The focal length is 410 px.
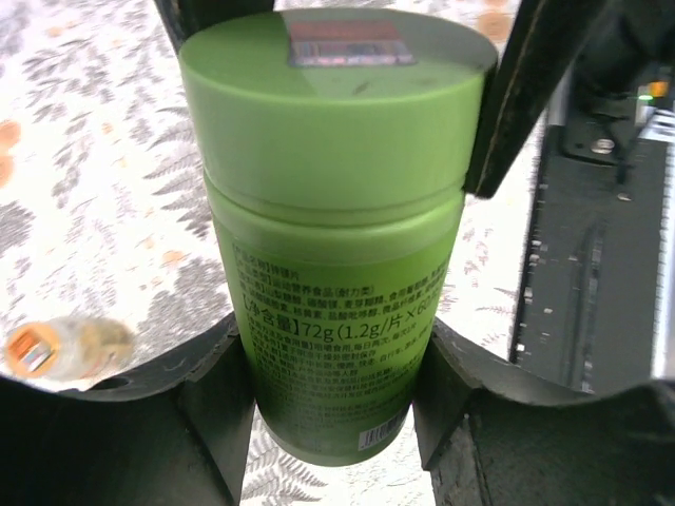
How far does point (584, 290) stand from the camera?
14.96 inches

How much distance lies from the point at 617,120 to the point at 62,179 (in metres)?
0.551

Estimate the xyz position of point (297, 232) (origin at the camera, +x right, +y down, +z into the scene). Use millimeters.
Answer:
(-6, -4, 63)

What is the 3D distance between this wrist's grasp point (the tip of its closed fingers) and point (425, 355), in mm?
46

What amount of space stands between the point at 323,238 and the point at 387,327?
2.7 cm

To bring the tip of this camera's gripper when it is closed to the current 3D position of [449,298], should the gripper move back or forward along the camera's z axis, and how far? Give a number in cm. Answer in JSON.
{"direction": "forward", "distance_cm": 23.1}

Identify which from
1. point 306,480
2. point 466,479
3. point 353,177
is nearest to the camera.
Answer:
point 353,177

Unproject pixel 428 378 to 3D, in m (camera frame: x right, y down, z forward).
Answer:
(0.024, 0.033, 0.110)

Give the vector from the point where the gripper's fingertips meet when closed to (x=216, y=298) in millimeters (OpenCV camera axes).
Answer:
(-111, 20, 230)

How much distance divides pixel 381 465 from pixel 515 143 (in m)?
0.352

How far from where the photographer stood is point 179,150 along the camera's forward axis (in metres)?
0.407

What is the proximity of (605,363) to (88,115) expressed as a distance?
55.2cm

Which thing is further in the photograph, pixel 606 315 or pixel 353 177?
pixel 606 315

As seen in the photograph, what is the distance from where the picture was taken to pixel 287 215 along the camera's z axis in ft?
0.203

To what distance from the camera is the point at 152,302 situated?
0.379 m

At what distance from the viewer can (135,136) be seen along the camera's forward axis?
16.12 inches

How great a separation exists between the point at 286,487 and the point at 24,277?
30.9 cm

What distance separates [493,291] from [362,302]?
13.33 inches

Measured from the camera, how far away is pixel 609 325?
1.222 feet

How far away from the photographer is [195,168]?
1.323ft

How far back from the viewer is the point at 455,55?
6.1 cm

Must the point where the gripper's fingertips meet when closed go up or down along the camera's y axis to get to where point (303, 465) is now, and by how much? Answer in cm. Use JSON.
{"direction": "down", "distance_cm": 16.1}

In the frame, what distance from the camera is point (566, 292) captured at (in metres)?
0.380

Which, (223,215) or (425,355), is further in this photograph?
(425,355)

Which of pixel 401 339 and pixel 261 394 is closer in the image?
pixel 401 339

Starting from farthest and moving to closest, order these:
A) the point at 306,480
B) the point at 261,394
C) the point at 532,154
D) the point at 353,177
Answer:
the point at 532,154, the point at 306,480, the point at 261,394, the point at 353,177

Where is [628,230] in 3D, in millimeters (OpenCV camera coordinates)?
(276, -25, 389)
